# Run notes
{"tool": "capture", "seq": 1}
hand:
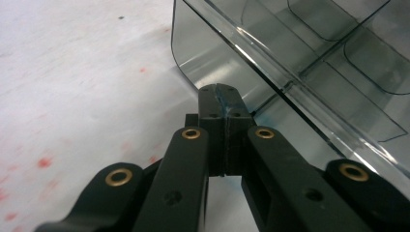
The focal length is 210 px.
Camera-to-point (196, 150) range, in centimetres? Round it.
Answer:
7
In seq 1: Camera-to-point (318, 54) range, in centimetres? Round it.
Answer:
17
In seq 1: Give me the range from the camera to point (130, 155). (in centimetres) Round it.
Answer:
10
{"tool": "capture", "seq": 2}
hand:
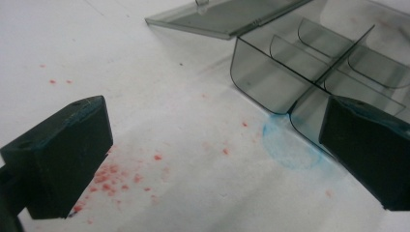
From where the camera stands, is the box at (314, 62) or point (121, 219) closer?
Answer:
point (121, 219)
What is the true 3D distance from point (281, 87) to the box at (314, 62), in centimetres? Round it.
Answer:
10
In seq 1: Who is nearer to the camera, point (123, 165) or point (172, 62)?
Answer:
point (123, 165)
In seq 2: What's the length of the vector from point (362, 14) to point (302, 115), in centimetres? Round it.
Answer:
27
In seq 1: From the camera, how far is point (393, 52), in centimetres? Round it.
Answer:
20
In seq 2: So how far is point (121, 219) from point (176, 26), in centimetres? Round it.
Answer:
20
